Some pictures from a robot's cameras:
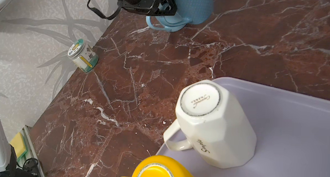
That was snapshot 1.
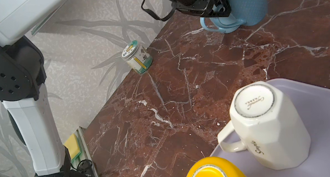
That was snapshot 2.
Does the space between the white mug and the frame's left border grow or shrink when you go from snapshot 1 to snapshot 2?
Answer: grow
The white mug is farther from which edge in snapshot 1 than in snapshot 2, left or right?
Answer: right
